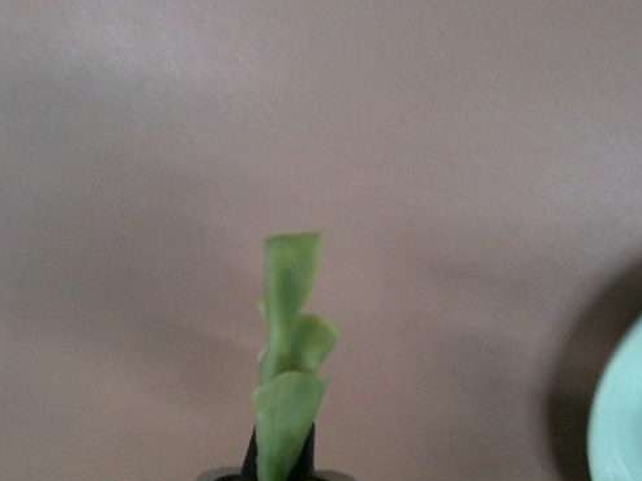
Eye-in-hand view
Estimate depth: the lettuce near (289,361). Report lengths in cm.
13.7 cm.

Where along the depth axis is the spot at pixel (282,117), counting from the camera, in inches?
10.3 in.

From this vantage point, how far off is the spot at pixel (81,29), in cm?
26.4 cm.

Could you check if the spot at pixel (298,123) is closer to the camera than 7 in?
No.

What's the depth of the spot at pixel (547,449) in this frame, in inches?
10.7 in.

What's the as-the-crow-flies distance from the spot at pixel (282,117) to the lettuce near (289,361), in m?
0.157 m.

